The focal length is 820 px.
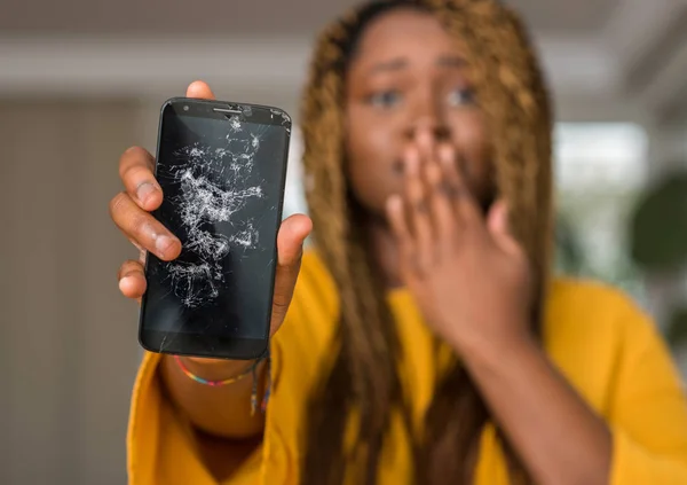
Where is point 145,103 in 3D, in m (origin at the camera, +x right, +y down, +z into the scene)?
(-0.73, -0.51, 3.04)

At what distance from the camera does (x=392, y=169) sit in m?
0.54

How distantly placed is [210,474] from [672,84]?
2654 millimetres

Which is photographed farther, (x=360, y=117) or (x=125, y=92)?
(x=125, y=92)

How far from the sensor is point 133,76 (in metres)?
2.95

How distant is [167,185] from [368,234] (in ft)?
1.01

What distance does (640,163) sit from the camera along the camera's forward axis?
305cm

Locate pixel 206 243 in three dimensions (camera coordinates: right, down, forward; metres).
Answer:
(-0.05, 0.00, 0.29)

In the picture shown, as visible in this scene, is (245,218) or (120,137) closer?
(245,218)

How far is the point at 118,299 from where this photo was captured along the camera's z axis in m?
2.84

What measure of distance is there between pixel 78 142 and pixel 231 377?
9.38 ft

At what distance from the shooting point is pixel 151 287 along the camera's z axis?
0.29 metres

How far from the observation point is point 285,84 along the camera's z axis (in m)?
2.96

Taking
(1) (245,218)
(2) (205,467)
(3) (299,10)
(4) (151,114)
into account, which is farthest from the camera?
(4) (151,114)

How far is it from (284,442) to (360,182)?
0.22 m

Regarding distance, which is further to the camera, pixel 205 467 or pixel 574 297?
pixel 574 297

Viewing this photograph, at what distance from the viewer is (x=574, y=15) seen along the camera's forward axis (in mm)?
2670

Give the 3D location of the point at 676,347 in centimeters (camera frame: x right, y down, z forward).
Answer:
(84, 27, 208)

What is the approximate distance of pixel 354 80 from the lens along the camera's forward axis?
0.57 metres

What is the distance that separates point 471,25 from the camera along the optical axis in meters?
0.57

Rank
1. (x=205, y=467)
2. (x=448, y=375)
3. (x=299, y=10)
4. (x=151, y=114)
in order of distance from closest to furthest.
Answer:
(x=205, y=467)
(x=448, y=375)
(x=299, y=10)
(x=151, y=114)

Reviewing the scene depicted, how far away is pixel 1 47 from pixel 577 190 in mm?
2092

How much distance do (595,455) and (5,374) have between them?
2.79 metres
